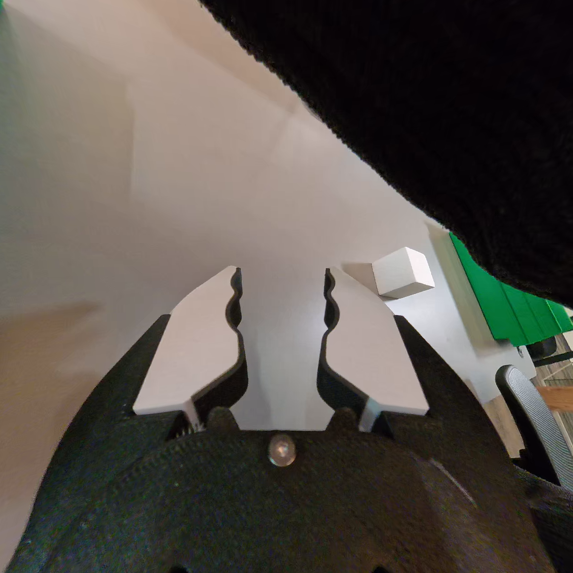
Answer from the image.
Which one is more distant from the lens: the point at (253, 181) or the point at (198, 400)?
The point at (253, 181)

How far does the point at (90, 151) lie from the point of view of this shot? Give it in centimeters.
16.4 cm

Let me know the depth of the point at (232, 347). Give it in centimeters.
7.8 cm

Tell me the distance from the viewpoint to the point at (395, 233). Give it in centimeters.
40.9 cm

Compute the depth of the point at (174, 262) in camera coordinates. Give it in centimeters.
17.1 cm

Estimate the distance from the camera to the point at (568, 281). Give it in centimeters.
6.4 cm

